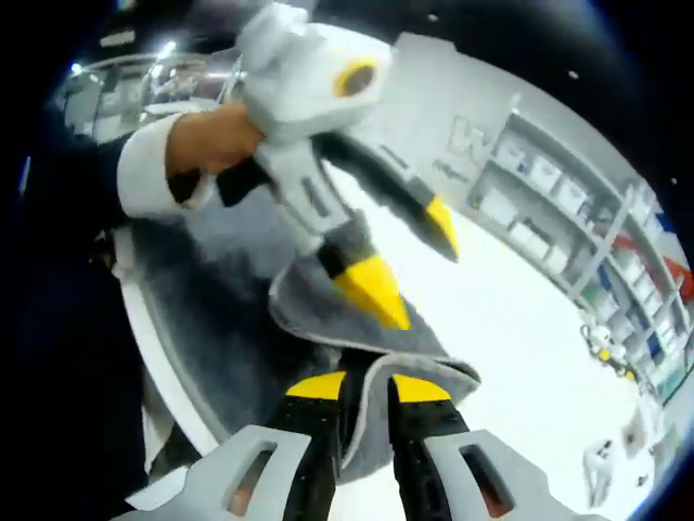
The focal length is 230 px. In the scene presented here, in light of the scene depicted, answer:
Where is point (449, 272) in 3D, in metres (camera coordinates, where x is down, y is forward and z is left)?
(0.006, 0.399, -0.162)

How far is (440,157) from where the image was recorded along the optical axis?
7.936 feet

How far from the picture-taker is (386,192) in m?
0.157

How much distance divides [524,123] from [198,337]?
257.2cm

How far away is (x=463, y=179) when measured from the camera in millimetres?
2382

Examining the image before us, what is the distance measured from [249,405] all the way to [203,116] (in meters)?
0.211

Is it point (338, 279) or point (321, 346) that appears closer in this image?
point (338, 279)

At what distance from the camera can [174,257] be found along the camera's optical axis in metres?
0.175

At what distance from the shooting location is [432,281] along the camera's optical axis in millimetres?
345

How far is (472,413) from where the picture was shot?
170 millimetres

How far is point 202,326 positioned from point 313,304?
0.319ft

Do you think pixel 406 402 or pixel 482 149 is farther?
pixel 482 149

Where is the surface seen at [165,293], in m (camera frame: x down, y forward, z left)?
(0.020, 0.143, 0.168)

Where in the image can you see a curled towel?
[217, 315]

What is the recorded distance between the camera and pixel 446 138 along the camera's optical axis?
229.1 centimetres

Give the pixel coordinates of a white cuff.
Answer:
(144, 170)

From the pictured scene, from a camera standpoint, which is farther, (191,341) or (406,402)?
(191,341)

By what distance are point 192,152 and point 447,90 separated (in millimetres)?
3039

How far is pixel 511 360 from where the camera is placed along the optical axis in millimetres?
256
